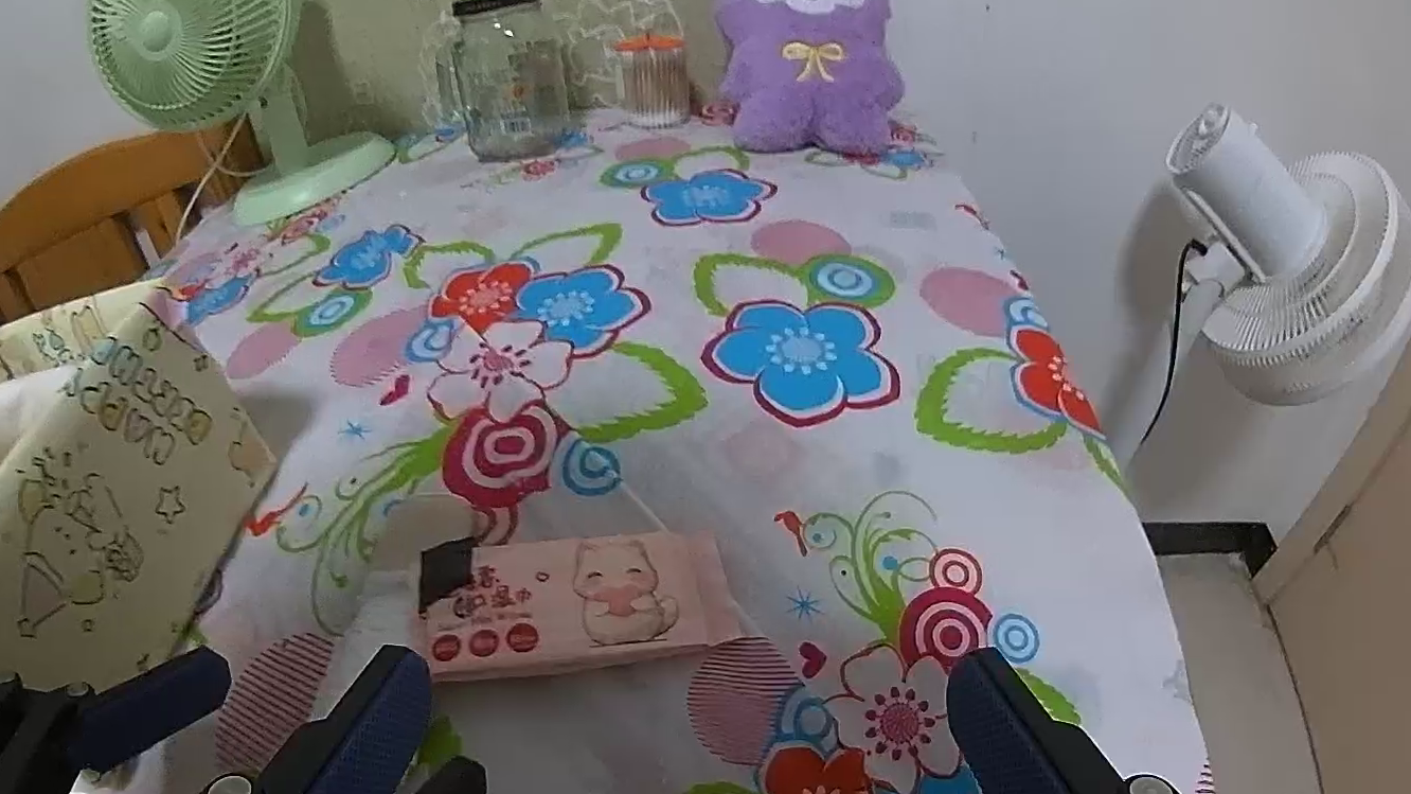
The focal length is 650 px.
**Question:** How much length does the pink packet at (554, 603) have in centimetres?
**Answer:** 9.0 centimetres

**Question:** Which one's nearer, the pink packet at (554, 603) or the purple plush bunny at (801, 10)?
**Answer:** the pink packet

